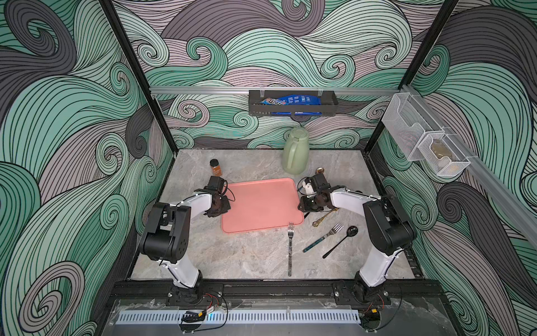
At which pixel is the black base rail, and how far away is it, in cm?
(235, 294), 75.9 cm
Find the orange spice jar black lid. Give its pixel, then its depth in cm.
(214, 162), 104.0 cm
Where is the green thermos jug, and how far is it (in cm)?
(296, 149), 94.9 cm
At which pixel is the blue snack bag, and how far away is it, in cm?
(291, 99), 94.3 cm
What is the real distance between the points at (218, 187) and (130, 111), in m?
0.509
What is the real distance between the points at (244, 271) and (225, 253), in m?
0.107
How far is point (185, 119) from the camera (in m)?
1.119
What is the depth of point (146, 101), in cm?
98.8
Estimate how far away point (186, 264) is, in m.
0.577
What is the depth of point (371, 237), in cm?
53.6
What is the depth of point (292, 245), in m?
0.873
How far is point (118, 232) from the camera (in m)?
0.794
